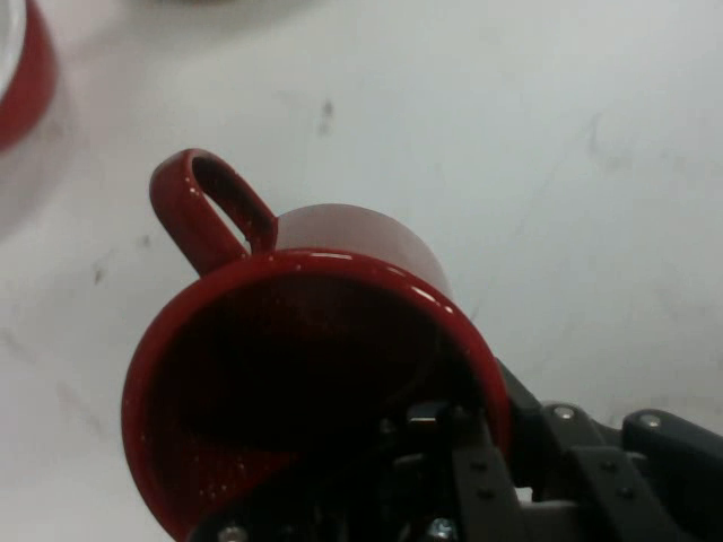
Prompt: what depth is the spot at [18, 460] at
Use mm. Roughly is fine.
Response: 384 millimetres.

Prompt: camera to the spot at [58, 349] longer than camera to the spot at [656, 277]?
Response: Yes.

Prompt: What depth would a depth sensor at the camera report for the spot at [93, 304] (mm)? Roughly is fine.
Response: 387 millimetres.

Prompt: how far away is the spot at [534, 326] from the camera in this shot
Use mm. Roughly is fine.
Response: 339 millimetres.

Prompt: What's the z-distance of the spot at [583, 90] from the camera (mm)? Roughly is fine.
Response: 345 millimetres.

